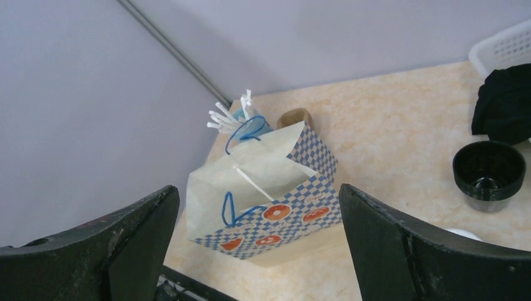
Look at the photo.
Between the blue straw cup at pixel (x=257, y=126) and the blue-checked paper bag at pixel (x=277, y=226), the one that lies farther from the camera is the blue straw cup.
